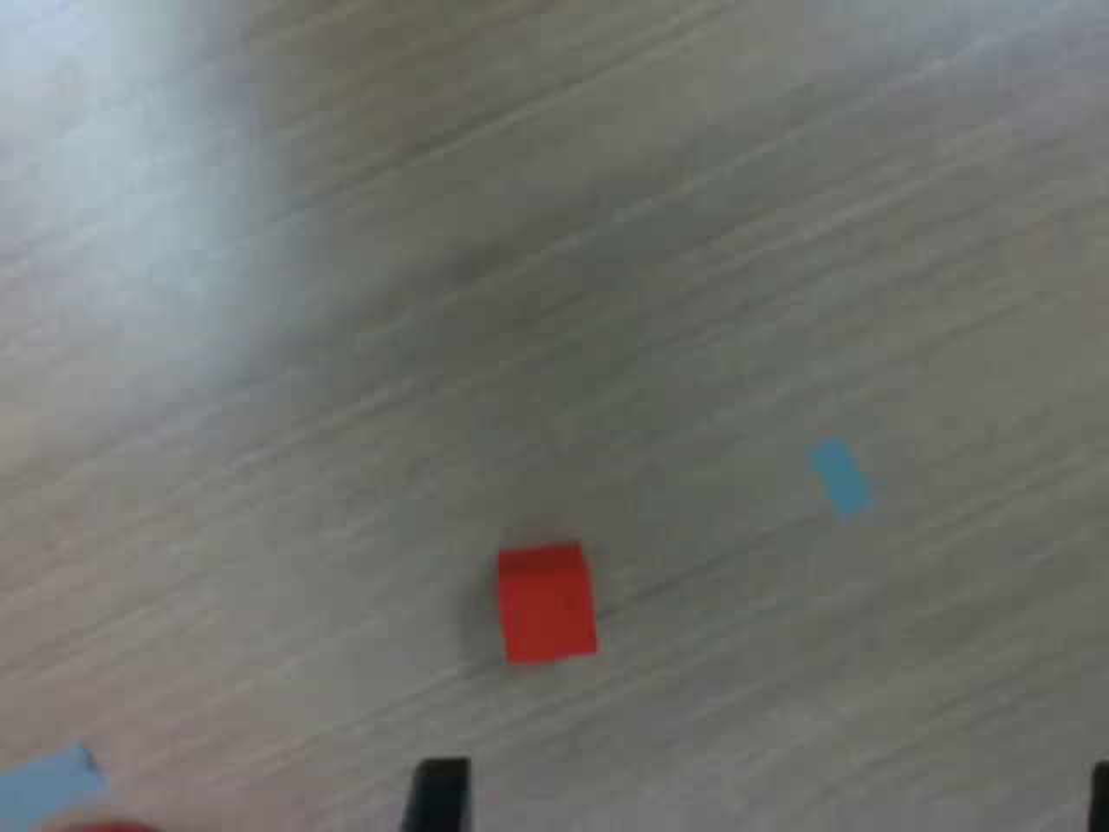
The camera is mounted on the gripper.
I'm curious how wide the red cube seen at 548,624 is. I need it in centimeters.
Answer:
2.5
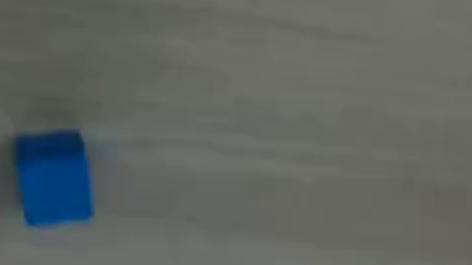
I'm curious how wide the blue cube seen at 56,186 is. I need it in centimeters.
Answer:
2.4
